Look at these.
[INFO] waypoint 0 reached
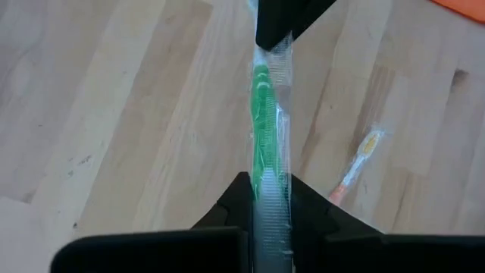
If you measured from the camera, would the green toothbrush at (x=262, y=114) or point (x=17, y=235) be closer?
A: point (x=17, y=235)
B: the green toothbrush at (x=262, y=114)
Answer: B
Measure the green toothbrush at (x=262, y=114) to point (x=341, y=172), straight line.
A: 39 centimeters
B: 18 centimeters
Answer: B
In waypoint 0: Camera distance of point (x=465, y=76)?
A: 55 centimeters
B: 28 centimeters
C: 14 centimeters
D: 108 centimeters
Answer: B
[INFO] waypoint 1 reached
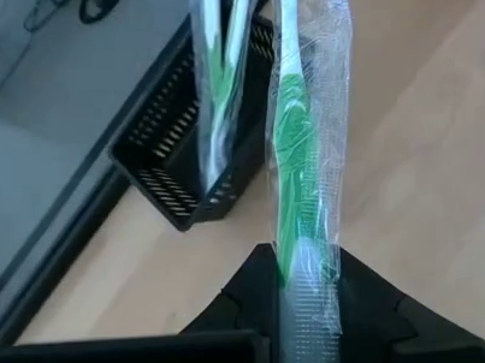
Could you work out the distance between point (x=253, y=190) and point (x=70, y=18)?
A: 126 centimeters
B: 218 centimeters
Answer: B
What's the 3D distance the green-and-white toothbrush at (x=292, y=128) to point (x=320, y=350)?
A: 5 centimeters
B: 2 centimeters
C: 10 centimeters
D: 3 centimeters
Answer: A
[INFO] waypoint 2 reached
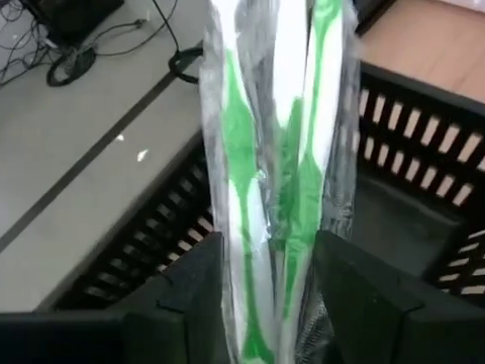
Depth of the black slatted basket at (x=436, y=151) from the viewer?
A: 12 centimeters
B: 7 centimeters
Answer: A
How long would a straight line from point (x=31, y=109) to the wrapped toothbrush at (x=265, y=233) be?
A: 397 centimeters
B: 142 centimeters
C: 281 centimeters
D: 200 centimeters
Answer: D
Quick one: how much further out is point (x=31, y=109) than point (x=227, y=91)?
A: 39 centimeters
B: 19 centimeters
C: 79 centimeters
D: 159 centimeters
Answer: D
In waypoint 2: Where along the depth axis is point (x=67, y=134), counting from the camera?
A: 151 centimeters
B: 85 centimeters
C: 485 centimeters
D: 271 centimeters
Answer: A
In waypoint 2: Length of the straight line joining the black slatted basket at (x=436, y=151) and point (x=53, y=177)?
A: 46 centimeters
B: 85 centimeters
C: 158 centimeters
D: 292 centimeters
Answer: C
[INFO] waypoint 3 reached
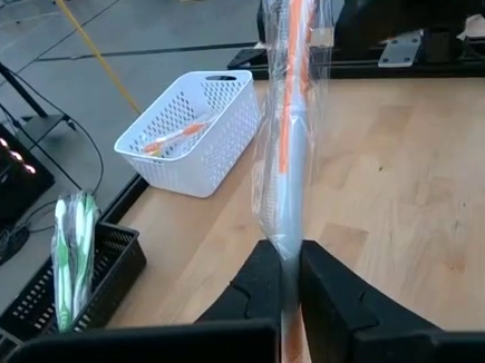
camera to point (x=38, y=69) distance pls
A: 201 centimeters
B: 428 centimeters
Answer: B
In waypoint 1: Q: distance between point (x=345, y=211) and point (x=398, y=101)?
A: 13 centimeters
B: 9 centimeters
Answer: B
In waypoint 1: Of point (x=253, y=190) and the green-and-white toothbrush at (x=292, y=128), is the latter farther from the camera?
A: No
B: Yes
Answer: A
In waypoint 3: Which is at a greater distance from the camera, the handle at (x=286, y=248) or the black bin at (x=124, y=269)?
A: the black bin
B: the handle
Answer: A
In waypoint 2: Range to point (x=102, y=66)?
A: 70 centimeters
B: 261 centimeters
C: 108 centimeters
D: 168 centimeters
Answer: D
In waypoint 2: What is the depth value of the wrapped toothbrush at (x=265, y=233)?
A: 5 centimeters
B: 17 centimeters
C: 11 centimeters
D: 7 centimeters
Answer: C
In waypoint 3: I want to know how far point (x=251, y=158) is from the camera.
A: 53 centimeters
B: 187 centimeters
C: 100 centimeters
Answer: A
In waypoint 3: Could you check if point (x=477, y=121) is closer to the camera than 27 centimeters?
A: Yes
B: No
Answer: B
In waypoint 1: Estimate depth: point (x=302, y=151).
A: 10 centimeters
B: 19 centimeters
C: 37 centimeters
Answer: A
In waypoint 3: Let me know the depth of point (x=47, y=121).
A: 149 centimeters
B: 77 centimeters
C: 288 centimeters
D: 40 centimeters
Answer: C
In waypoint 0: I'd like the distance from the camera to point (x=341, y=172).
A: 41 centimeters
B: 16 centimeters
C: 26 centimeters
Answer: C
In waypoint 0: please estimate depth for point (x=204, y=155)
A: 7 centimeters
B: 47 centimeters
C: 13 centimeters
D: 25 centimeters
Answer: D
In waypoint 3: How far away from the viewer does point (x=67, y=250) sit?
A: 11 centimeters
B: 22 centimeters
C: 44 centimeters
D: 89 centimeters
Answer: C
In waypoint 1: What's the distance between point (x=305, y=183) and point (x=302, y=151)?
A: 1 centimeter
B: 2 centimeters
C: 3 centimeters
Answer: A
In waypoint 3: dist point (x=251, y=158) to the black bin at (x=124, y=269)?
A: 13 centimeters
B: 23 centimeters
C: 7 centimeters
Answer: B
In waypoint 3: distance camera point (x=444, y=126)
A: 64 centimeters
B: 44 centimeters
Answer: B
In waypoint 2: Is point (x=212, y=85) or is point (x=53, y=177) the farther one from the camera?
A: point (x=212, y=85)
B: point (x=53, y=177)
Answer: B
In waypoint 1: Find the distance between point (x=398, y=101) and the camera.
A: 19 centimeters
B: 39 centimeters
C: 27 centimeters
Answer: C
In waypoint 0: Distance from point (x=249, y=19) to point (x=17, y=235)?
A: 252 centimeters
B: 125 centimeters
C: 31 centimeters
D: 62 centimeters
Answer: C
